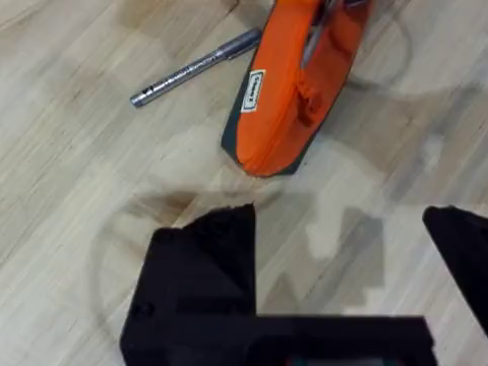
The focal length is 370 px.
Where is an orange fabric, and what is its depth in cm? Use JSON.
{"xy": [298, 92], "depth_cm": 27.4}
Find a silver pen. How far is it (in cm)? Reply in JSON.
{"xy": [246, 41], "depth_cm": 35.9}
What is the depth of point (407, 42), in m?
0.387
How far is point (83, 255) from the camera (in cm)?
32.9
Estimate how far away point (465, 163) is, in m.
0.377
